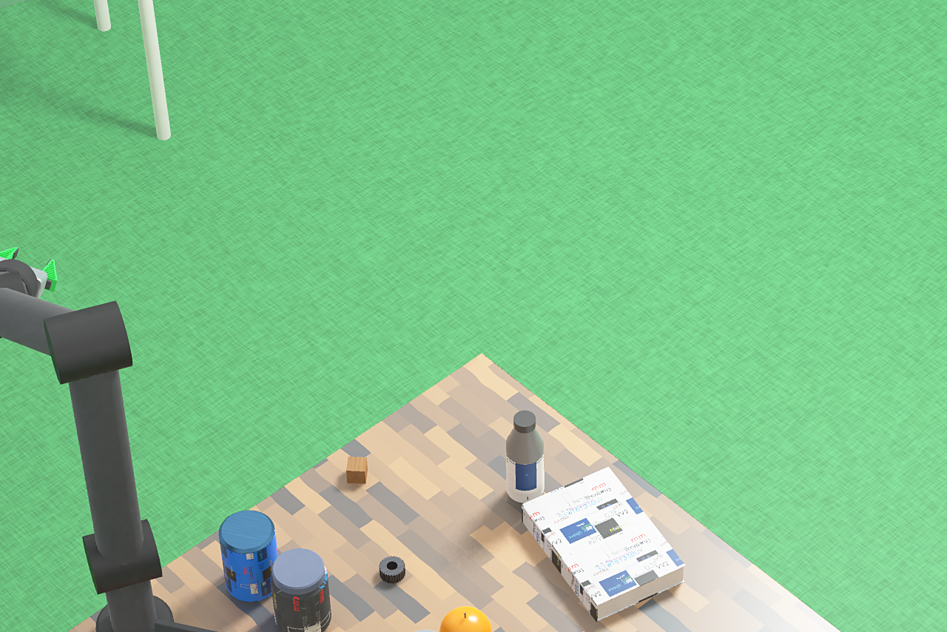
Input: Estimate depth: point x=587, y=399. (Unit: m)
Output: 4.66 meters
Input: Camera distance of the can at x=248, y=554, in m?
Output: 3.38 meters
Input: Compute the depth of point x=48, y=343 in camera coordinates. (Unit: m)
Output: 2.97 meters
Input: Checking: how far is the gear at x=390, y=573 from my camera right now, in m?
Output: 3.47 meters
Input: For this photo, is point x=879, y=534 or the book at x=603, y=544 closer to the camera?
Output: the book at x=603, y=544
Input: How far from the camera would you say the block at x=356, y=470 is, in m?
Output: 3.58 meters
